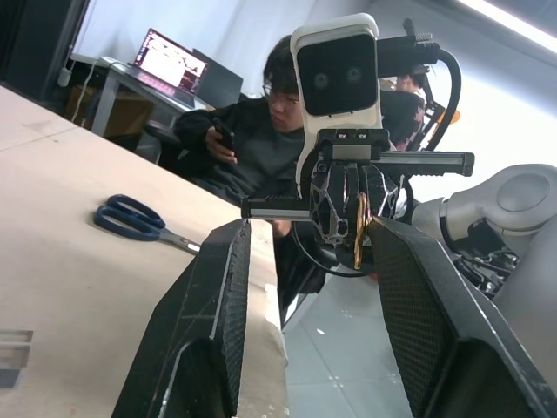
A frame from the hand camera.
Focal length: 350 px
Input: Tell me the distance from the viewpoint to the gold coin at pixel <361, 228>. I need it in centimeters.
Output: 10.5 centimeters
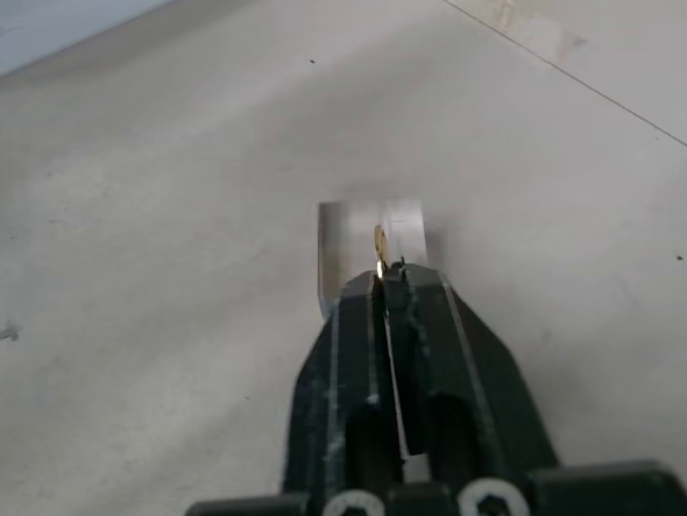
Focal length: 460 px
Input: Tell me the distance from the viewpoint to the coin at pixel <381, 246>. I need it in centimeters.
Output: 12.3 centimeters
